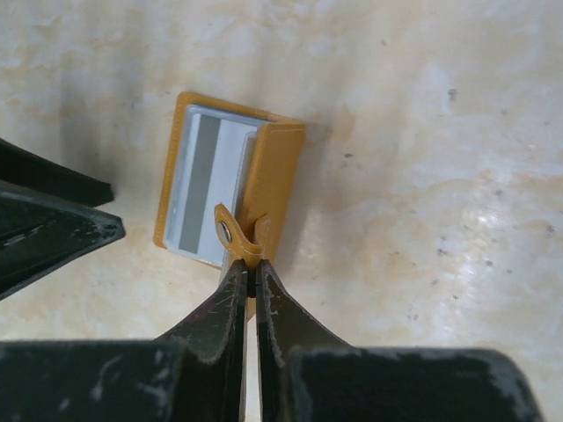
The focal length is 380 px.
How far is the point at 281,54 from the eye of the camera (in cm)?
21.7

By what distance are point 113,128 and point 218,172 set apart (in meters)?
0.090

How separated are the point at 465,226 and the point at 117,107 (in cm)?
22.8

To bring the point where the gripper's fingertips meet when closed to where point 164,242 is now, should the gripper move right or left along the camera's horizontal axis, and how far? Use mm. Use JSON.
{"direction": "left", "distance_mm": 68}

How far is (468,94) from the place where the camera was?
7.69 inches

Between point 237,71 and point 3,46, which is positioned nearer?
point 237,71

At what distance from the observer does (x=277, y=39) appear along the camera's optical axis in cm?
21.6

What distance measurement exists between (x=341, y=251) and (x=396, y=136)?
7.2 centimetres

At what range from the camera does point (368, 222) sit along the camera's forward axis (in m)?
0.220

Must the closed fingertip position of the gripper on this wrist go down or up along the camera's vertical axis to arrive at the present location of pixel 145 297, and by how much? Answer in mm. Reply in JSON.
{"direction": "down", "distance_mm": 42}

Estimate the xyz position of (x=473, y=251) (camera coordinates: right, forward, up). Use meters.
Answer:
(0.103, 0.207, -0.022)

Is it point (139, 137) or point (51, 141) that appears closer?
point (139, 137)

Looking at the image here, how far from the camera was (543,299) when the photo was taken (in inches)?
7.96

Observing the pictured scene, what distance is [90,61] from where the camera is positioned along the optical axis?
0.252m

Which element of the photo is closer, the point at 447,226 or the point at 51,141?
the point at 447,226

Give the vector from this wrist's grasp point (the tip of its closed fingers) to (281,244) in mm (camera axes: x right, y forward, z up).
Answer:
(10, 88, 0)

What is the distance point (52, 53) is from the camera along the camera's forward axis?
25.9 centimetres

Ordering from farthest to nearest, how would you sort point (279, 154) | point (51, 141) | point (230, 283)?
point (51, 141) > point (279, 154) > point (230, 283)

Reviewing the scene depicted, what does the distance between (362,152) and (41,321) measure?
0.292 m

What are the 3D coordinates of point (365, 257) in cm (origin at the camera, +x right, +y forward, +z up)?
(4.9, 22.4, -2.7)

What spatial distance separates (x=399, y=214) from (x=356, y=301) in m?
0.058

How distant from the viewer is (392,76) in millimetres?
203

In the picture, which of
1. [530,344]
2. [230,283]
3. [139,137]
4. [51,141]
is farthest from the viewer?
[51,141]

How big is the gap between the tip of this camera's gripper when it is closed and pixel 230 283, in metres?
0.036

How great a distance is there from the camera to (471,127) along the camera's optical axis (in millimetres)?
197

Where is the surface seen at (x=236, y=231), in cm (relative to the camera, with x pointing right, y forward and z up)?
(-1.7, 14.1, -0.8)

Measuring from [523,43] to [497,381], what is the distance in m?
0.204
